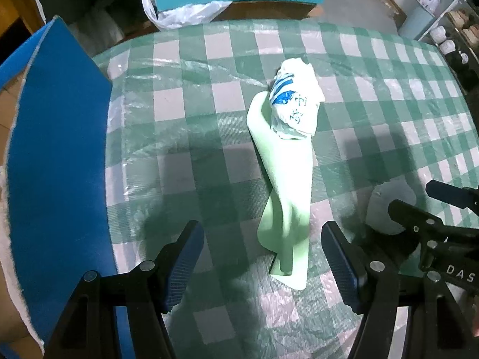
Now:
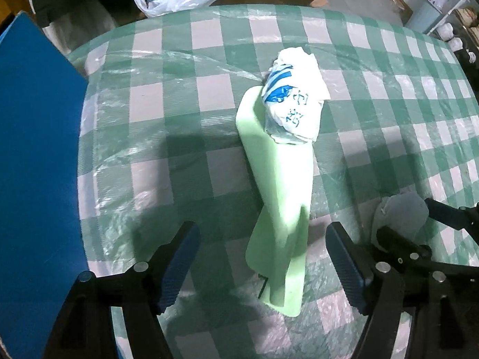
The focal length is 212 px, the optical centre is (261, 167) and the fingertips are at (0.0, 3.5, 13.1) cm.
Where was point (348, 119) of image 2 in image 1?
[342, 119]
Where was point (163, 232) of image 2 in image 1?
[186, 214]
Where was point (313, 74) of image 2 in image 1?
[310, 80]
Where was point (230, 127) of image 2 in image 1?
[242, 126]
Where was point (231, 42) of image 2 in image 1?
[240, 53]
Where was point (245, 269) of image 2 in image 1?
[257, 245]
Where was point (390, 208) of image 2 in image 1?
[380, 193]
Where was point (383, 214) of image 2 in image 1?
[380, 196]
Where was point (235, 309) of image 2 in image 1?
[248, 283]
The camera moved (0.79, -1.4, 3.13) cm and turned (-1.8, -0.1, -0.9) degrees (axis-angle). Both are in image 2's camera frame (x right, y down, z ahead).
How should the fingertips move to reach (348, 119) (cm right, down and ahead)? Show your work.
Match in image 1: (342, 119)
Lens distortion: small
With the camera's turn undone = (342, 119) rotated by (1.8, 0.1, 0.9) degrees = (344, 113)
Shift in y = 113 - 119 = -6 px, too small to triangulate
Depth: about 19.3 cm
Right of the camera: about 8.7 cm
Down from the camera: about -4.8 cm
From the fingertips = (right, down, depth) - fingertips = (8.7, -4.8, 19.3) - (0.0, 3.5, 13.1) = (8.7, -8.3, 6.2) cm
Between the fingers? no
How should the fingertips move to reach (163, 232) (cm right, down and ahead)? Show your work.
Match in image 1: (186, 214)
Lens distortion: too large to triangulate
Depth: about 13.6 cm
Right of the camera: about -7.0 cm
Down from the camera: about 4.6 cm
From the fingertips = (right, down, depth) - fingertips = (-7.0, 4.6, 13.6) - (0.0, 3.5, 13.1) = (-7.0, 1.1, 0.5) cm
Between the fingers? no
